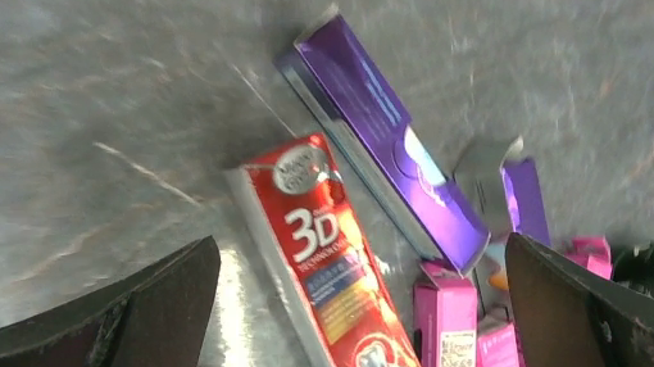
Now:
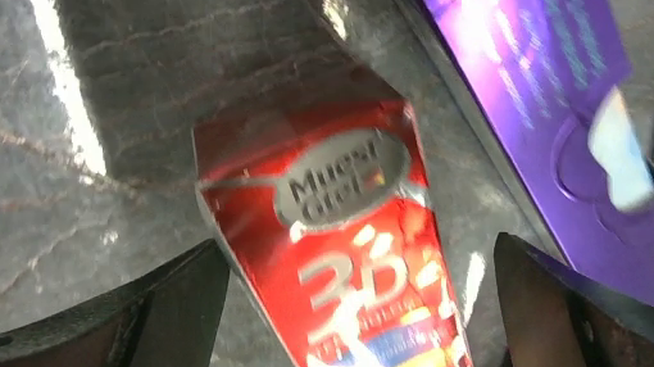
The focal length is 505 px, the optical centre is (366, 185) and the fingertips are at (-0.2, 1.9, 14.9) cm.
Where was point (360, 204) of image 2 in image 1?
[310, 182]
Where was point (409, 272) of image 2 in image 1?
[339, 224]
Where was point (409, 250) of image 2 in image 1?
[337, 210]
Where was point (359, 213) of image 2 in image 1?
[310, 186]
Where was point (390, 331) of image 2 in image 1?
[336, 261]
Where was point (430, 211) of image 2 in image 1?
[343, 186]
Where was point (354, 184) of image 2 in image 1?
[306, 171]
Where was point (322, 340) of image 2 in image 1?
[302, 262]
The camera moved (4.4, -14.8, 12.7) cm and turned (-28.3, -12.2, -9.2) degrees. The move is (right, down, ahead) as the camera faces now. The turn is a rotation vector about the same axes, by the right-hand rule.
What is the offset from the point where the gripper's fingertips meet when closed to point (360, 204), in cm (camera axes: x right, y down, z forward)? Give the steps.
In image 1: (310, 182)
Lens distortion: small
With the camera's turn undone = (310, 182) rotated by (28.3, 12.2, 9.2) degrees = (443, -92)
Parallax in y = -92 - 204 = -296 px
Pixels from centre = -92 - 185 = -277 px
Depth = (focal length * move down - pixels from centre * move ahead) / parallax = (505 * (-14.8) - (-277) * 12.7) / (-296) = (-7474 - (-3517.9)) / (-296) = -3956.1 / (-296) = 13.4 cm
Right of the camera = (x - centre x) * depth / focal length = (360 - 366) * 13.4 / 505 = -0.2 cm
Down from the camera = (y - centre y) * depth / focal length = (204 - 185) * 13.4 / 505 = 0.5 cm
Offset = (right, down, depth) - fingertips = (-0.2, 0.5, 13.4) - (-0.2, 1.9, 14.9) = (0.0, -1.4, -1.5) cm
Would the fingertips close on that exact spot? no
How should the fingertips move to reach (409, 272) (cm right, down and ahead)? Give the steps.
In image 1: (339, 224)
Lens distortion: small
With the camera's turn undone = (339, 224) rotated by (28.3, 12.2, 9.2) degrees = (467, -36)
Parallax in y = -36 - 272 = -308 px
Pixels from centre = -36 - 185 = -221 px
Depth = (focal length * move down - pixels from centre * move ahead) / parallax = (505 * (-14.8) - (-221) * 12.7) / (-308) = (-7474 - (-2806.7)) / (-308) = -4667.3 / (-308) = 15.2 cm
Right of the camera = (x - centre x) * depth / focal length = (409 - 366) * 15.2 / 505 = 1.3 cm
Down from the camera = (y - centre y) * depth / focal length = (272 - 185) * 15.2 / 505 = 2.6 cm
Offset = (right, down, depth) - fingertips = (1.3, 2.6, 15.2) - (-0.2, 1.9, 14.9) = (1.5, 0.7, 0.3) cm
Would the fingertips close on that exact spot? yes
